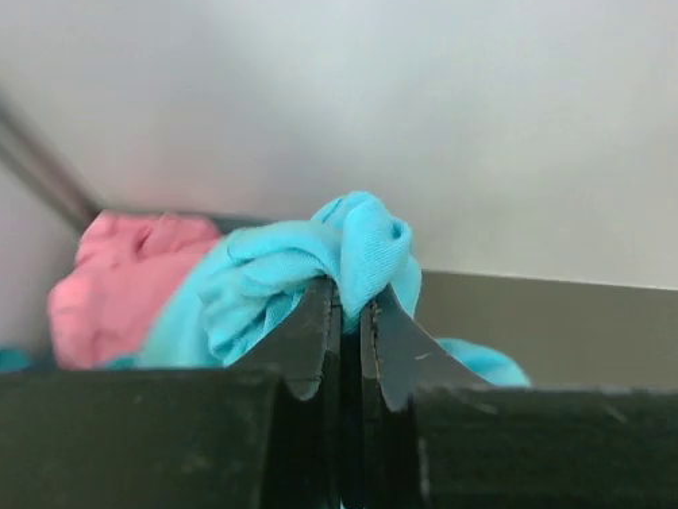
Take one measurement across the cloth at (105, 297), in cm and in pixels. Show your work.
Actual size ≈ 15.8 cm
Endpoints: (58, 362), (167, 214)
Apparent size = √((167 - 58)² + (362 - 214)²) = 184 px
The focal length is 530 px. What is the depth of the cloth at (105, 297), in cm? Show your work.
Depth = focal length · actual size / apparent size = 530 · 15.8 / 184 = 45.5 cm
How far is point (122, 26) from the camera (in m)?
0.333
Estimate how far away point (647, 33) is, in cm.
28.2
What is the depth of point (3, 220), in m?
0.455
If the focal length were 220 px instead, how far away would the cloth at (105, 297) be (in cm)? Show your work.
Depth = focal length · actual size / apparent size = 220 · 15.8 / 184 = 18.9 cm
